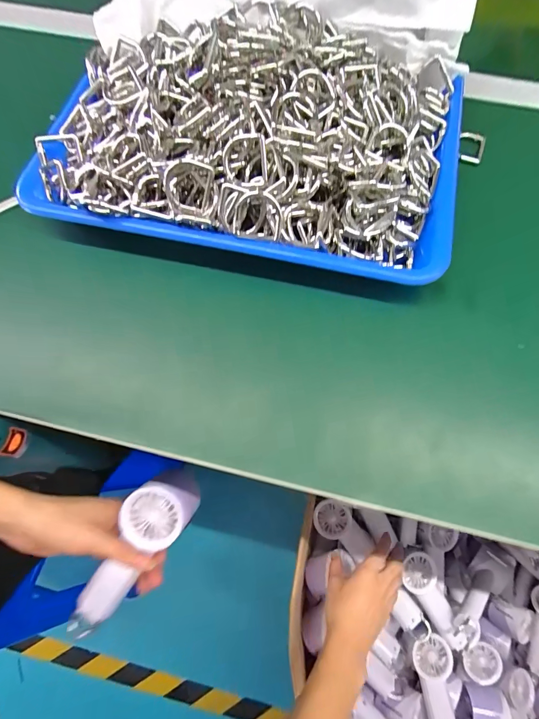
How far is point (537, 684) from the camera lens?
60.1 centimetres

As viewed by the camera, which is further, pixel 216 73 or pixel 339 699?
pixel 339 699

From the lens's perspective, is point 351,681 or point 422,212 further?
point 351,681

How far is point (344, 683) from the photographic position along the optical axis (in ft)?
1.035

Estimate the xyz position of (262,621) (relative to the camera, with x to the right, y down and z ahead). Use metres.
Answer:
(-0.011, 0.661, 0.804)

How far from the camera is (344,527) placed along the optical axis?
527 millimetres

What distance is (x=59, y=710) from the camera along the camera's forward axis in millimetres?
840

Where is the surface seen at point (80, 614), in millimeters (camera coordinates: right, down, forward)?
(-199, 274, 354)

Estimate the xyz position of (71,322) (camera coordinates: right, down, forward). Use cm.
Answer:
(-22.1, -4.0, 39.1)

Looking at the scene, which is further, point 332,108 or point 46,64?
point 46,64

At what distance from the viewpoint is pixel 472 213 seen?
35.9 cm

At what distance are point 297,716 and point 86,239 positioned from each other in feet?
1.532

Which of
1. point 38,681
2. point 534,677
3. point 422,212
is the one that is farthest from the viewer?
point 38,681

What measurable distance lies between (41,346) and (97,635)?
83.4 centimetres

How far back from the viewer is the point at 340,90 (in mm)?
265

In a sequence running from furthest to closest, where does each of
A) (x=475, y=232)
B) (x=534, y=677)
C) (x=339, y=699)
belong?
(x=534, y=677) → (x=475, y=232) → (x=339, y=699)

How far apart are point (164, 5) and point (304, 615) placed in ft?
2.573

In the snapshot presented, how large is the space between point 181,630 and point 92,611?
627 millimetres

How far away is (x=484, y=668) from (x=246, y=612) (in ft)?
1.733

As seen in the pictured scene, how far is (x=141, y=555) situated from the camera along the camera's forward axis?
33.8cm

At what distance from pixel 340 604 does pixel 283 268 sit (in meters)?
0.402

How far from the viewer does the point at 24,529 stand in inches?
12.71

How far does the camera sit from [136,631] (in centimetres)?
82.5
